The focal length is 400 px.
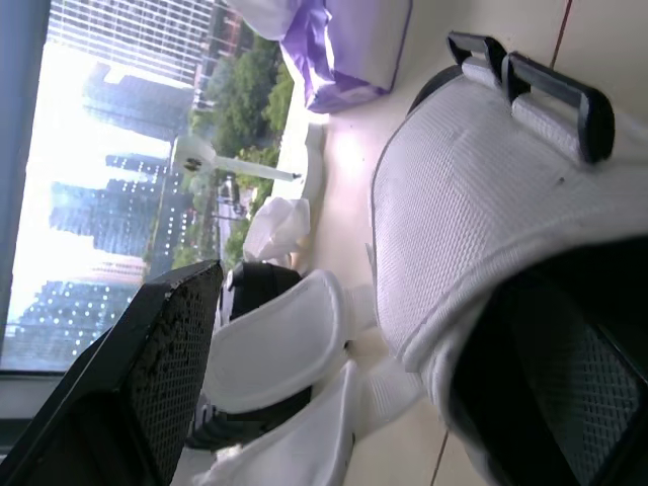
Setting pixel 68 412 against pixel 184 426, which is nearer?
pixel 68 412

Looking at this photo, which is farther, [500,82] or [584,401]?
[500,82]

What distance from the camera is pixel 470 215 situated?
84 mm

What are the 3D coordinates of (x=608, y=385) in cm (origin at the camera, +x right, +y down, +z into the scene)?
(4.5, 2.3, 6.2)

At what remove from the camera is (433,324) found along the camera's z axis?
0.262ft

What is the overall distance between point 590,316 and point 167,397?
0.233 ft

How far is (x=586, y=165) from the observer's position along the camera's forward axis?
0.247ft

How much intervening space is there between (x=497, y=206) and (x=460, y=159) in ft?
0.059

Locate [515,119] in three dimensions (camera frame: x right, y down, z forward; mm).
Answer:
(44, -28, 92)

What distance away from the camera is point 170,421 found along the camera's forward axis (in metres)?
0.067

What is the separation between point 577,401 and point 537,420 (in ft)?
0.040

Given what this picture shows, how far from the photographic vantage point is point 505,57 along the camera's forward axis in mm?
99

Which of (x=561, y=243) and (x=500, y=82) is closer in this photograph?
(x=561, y=243)

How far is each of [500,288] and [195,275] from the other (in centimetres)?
6.1

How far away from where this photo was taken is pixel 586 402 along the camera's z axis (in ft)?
0.218

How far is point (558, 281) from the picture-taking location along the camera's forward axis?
69 millimetres

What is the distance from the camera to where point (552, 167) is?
0.079 meters

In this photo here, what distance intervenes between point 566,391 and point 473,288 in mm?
24

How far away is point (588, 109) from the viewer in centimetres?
7.1

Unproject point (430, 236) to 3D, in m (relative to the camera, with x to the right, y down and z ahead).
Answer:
(0.025, -0.001, 0.093)
